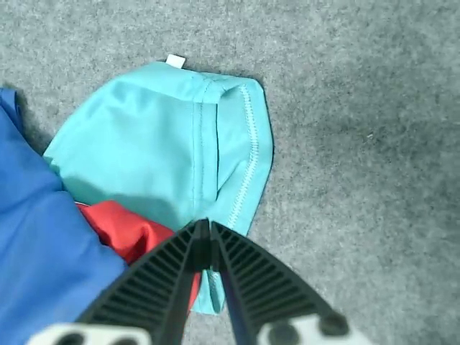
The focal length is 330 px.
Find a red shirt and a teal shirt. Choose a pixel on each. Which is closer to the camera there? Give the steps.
Red shirt: at (126, 229), depth: about 19.0 cm
Teal shirt: at (165, 144), depth: about 21.5 cm
Compare the depths: 19.0 < 21.5
Closer: red shirt
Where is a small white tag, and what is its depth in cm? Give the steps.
Pixel: (175, 60)
Opposite edges: (166, 58), (183, 63)
Size in the image = sqrt((183 - 166)^2 + (63 - 58)^2) = 18 px
Actual size: about 1.2 cm
Distance = focal length * actual size / size in the image = 330 * 1.2 / 18 = 22.0 cm
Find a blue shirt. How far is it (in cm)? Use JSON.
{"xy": [37, 251], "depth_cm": 19.3}
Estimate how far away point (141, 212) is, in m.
0.212
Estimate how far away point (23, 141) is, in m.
0.225
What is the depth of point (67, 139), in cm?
22.4
